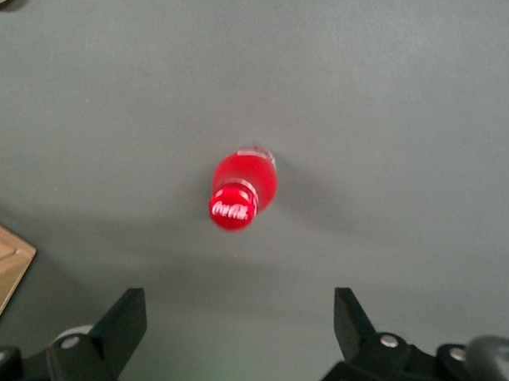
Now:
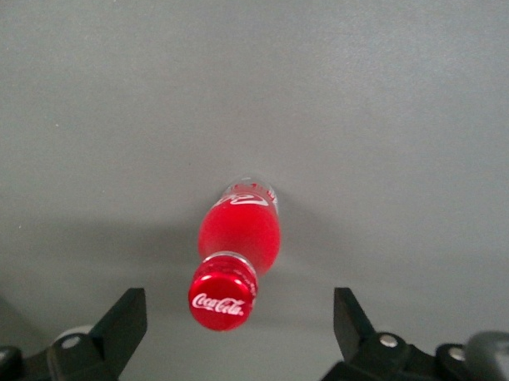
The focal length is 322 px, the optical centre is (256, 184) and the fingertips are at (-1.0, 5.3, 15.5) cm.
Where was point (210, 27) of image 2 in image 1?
[217, 14]
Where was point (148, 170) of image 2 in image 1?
[165, 139]
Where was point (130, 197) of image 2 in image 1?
[150, 162]
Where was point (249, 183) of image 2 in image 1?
[251, 146]
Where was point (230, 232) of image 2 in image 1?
[237, 172]
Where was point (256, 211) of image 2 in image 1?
[258, 160]
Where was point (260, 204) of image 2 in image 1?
[261, 156]
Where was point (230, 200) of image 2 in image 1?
[236, 153]
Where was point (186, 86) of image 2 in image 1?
[197, 66]
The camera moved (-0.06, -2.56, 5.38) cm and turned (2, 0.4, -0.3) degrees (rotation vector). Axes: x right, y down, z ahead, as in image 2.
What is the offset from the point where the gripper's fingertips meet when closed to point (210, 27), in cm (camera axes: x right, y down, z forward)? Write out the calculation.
In image 1: (217, 14)
Lens distortion: small
Corrected for the turn = (217, 14) rotated by (-2, -0.4, 0.3) degrees = (216, 28)
Shift in x = 216 - 210 = 6 px, too small to triangulate
Depth by eye ≈ 28.6 cm
Right of the camera ≈ -4.1 cm
Down from the camera ≈ -14.1 cm
From the fingertips = (right, down, depth) - fingertips = (-4.1, -14.1, 28.6) - (-1.0, 5.3, 15.5) = (-3.1, -19.4, 13.1) cm
Would the fingertips close on that exact spot? no
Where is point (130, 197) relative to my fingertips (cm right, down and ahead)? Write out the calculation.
In image 1: (150, 162)
Lens distortion: small
Corrected for the turn = (150, 162) rotated by (-2, -0.4, 0.3) degrees = (148, 173)
Shift in y = 173 - 197 = -24 px
Pixels from centre = 173 - 184 = -11 px
Depth = (focal length · move down - pixels from centre · move ahead) / shift = (322 · (-2.56) - (-11) · 5.38) / (-24) = (-824.32 - (-59.18)) / (-24) = -765.14 / (-24) = 31.9 cm
Right of the camera = (x - centre x) · depth / focal length = (130 - 256) · 31.9 / 322 = -12.5 cm
Down from the camera = (y - centre y) · depth / focal length = (197 - 184) · 31.9 / 322 = 1.3 cm
From the fingertips = (right, down, depth) - fingertips = (-12.5, 1.3, 31.9) - (-1.0, 5.3, 15.5) = (-11.5, -4.0, 16.4) cm
Would the fingertips close on that exact spot? no
